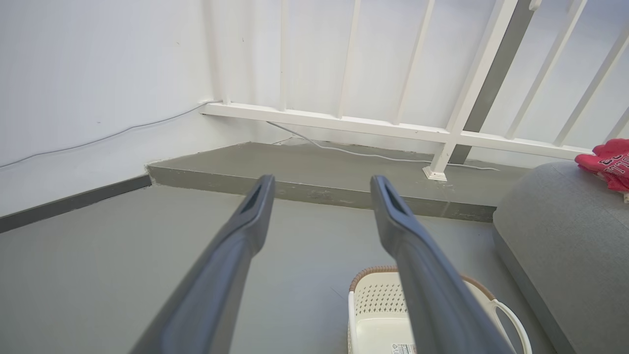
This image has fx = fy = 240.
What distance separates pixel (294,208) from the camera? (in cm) Maybe 79.4 centimeters.
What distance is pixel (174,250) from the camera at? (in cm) Maybe 61.8 centimeters.
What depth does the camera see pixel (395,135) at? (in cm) Maybe 81.1 centimeters.
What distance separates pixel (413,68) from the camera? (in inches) Roughly 27.6 inches.
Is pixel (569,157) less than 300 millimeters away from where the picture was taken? no
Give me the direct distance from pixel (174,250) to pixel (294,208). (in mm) Close to 359 millimeters.
